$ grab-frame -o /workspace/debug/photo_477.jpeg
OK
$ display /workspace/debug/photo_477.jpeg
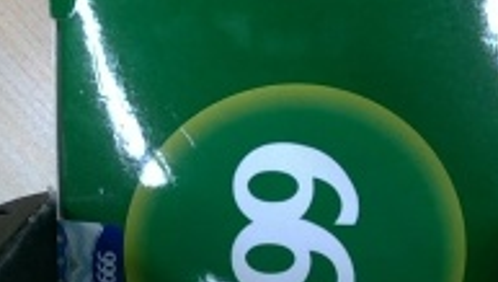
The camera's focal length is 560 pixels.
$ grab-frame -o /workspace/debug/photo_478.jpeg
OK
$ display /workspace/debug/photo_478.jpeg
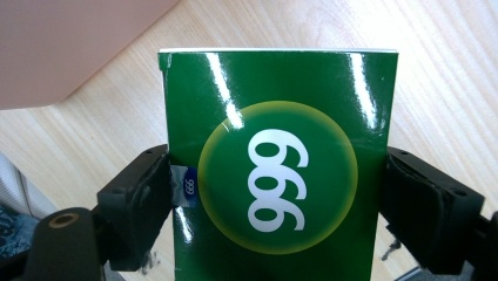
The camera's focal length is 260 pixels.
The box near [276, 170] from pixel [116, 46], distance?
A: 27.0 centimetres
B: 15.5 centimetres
B
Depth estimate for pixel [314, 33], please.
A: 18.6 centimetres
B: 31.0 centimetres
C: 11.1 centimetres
A
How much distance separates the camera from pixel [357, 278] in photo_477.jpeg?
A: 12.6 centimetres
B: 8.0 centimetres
B
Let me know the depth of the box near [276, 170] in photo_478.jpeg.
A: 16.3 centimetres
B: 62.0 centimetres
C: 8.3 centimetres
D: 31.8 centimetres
C
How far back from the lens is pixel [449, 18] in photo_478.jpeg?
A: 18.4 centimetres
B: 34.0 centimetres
A
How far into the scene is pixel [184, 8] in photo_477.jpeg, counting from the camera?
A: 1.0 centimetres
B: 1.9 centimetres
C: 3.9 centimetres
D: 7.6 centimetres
D
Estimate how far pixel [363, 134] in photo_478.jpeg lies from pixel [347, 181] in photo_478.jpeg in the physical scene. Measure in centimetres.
1.6 centimetres
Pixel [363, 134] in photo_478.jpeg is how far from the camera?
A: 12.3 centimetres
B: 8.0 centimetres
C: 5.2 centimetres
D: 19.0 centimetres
B
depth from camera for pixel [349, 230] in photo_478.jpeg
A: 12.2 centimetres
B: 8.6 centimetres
B
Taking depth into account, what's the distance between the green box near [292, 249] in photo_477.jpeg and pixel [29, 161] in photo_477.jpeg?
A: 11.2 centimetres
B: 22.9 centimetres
A
